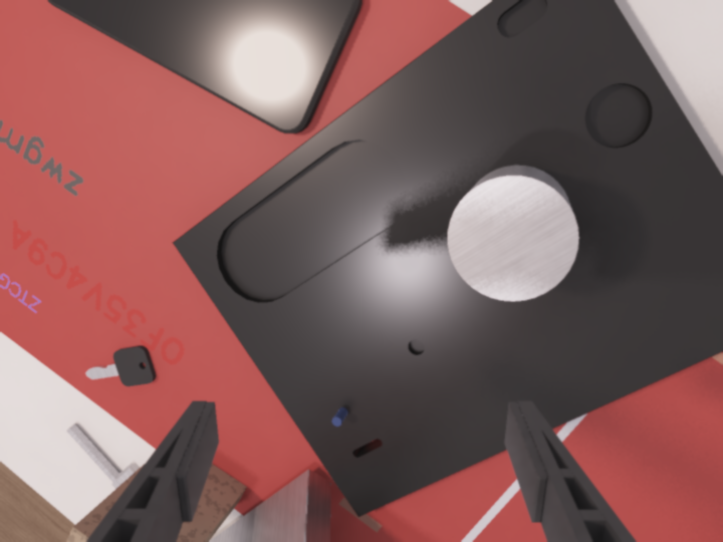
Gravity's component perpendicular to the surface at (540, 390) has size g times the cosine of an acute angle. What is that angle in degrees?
0 deg

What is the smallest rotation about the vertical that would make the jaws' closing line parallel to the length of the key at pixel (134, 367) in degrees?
15 deg

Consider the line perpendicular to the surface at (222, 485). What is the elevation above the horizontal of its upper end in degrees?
0 deg

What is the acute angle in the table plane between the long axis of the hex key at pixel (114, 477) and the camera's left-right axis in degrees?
46 deg

